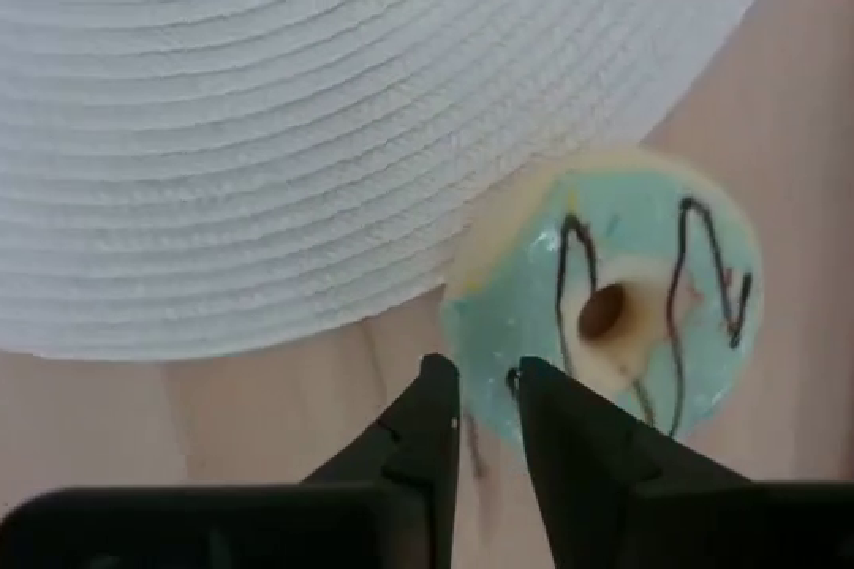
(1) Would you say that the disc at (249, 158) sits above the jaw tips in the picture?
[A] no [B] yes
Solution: [B]
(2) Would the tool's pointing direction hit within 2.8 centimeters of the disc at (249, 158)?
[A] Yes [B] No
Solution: [B]
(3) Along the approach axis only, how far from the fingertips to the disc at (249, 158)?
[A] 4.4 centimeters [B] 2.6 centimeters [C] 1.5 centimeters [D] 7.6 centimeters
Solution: [B]
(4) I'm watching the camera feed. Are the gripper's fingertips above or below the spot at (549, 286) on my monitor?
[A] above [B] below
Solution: [B]
